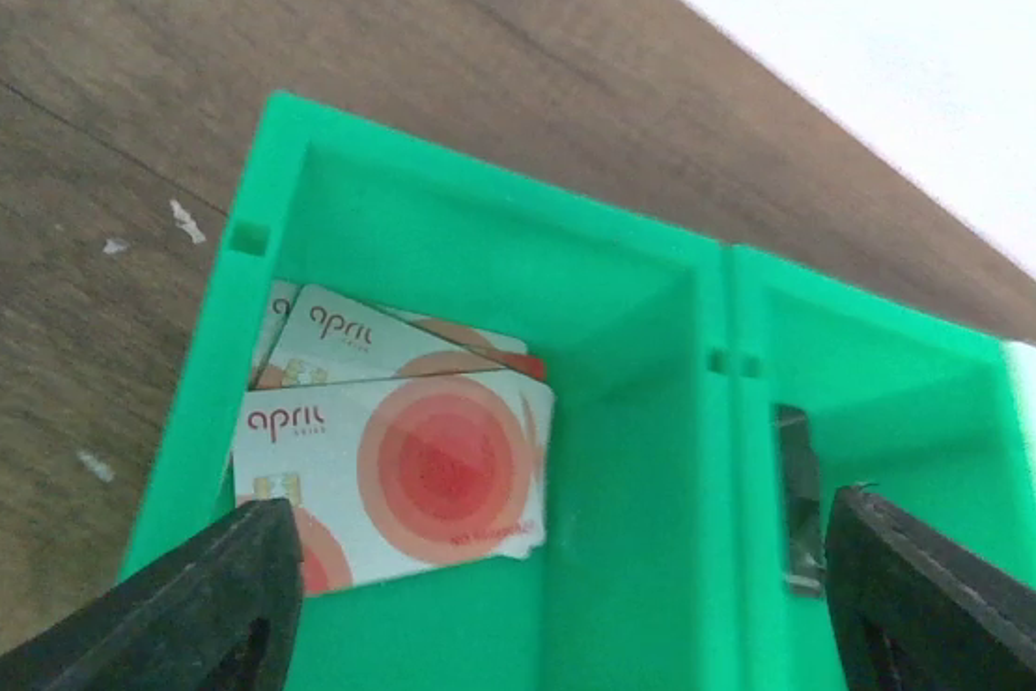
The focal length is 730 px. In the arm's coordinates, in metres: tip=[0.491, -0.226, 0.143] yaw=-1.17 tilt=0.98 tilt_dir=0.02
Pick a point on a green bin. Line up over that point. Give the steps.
Green bin: at (644, 381)
Where the gripper would land: (341, 584)
Offset right in the image ≈ 0.064 m
Offset up in the image ≈ 0.050 m
Image right, in the arm's axes = (cos(yaw), sin(yaw)) = (cos(-1.17), sin(-1.17)) = (0.390, -0.921)
Image up, in the arm's axes = (-sin(yaw), cos(yaw)) = (0.921, 0.390)
Move = offset right × image right + offset up × image up = 0.064 × (0.390, -0.921) + 0.050 × (0.921, 0.390) = (0.071, -0.039) m
Goal = tip + move = (0.491, -0.226) + (0.071, -0.039) = (0.562, -0.265) m
Length of the move = √(0.071² + (-0.039)²) = 0.081 m
Lined up to begin with (within 0.02 m)? 0.081 ≥ 0.02, so no
